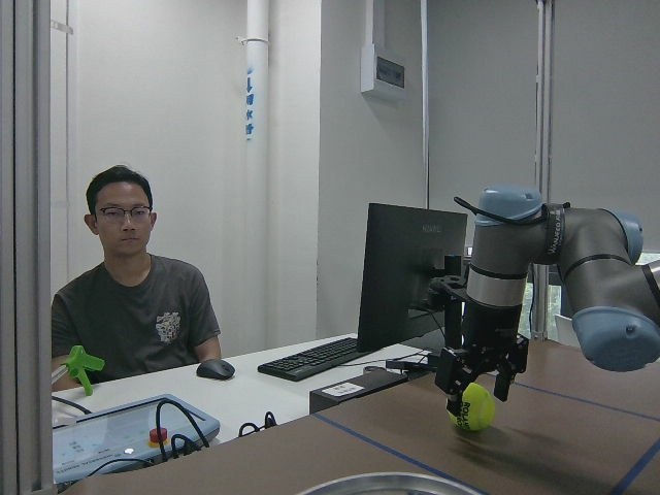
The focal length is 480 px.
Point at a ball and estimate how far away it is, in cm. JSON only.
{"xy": [477, 404], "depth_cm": 68.7}
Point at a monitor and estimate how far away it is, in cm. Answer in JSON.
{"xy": [416, 244], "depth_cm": 113.6}
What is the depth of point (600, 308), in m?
0.480
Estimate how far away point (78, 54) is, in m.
2.115
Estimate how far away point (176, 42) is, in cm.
239.8
